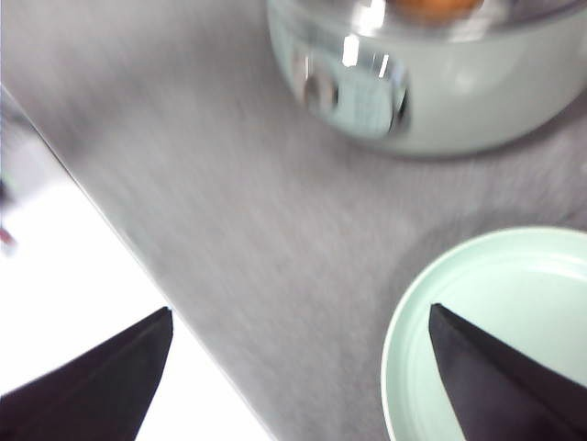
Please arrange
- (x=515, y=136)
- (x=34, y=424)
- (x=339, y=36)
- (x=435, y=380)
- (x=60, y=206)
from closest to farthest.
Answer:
(x=34, y=424) < (x=339, y=36) < (x=435, y=380) < (x=515, y=136) < (x=60, y=206)

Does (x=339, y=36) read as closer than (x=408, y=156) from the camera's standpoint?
Yes

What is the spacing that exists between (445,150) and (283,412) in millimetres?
213

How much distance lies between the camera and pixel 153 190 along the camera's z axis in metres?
0.370

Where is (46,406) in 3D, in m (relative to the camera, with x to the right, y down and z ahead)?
(-0.042, 0.031, 0.069)

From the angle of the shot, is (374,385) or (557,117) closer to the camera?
(374,385)

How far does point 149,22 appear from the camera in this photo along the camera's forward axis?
444mm

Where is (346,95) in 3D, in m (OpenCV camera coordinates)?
(0.028, -0.078, 0.259)

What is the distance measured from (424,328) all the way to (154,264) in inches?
8.55

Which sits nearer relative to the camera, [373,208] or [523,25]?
[523,25]

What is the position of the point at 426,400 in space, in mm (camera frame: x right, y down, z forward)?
(80, 115, 265)

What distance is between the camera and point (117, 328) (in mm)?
331

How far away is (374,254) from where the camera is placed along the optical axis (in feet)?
1.018

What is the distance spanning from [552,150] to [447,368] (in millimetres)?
272

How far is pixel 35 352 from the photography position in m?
0.338

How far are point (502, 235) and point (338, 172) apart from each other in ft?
0.427

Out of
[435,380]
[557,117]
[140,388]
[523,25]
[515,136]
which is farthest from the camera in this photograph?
[557,117]

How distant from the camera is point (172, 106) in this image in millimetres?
399

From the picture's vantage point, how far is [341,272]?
311mm

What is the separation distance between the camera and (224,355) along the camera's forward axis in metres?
0.307

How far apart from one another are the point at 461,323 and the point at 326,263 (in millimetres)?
216

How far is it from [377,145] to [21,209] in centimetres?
33.4

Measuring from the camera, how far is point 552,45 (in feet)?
0.702
